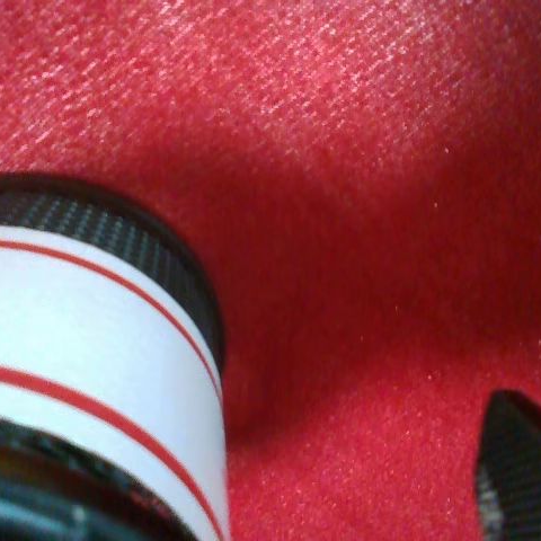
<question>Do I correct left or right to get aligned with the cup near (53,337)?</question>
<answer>That's left.</answer>
